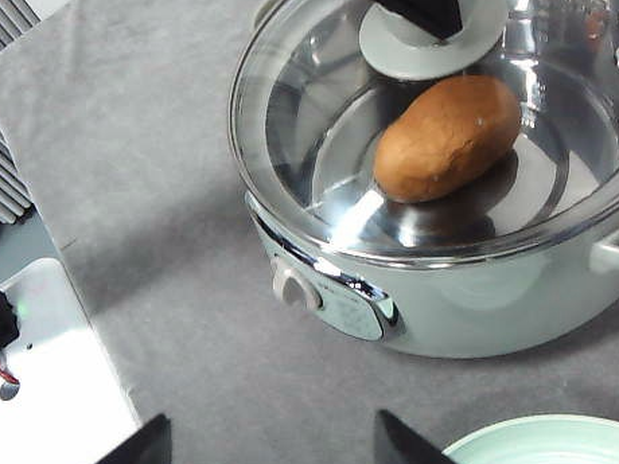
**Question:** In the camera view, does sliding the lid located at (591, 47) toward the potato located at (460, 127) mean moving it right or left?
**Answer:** left

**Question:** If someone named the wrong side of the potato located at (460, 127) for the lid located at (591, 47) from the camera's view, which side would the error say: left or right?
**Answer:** left

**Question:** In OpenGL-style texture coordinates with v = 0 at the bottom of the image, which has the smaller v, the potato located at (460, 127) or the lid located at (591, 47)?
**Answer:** the potato

